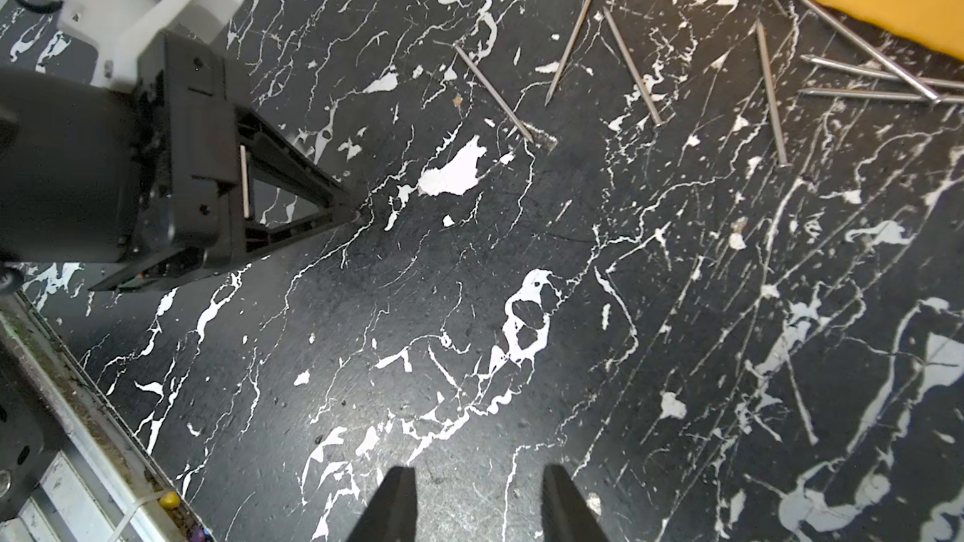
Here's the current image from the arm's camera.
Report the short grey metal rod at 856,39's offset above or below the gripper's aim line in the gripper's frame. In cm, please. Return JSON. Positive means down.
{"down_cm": -8.1}

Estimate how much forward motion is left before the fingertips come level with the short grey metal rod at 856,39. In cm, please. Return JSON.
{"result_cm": 14.8}

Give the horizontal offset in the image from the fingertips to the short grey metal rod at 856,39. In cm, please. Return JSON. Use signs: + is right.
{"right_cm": 16.9}

